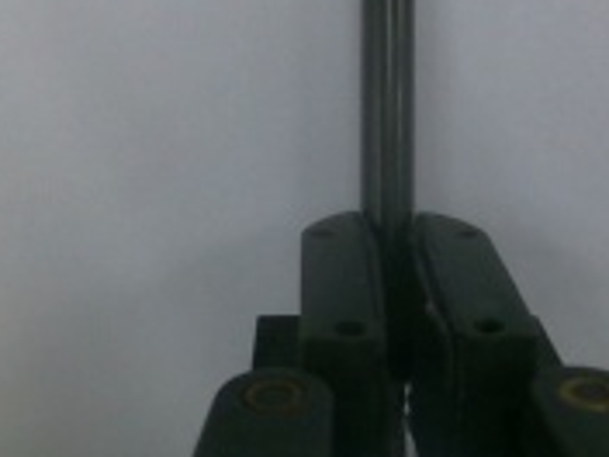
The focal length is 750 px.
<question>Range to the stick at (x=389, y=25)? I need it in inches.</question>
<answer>4.1 in</answer>
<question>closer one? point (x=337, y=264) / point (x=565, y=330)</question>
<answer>point (x=337, y=264)</answer>
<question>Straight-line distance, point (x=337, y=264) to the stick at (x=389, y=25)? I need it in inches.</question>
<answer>1.5 in</answer>
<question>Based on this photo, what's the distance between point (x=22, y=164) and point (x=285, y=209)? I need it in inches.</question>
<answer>1.6 in</answer>
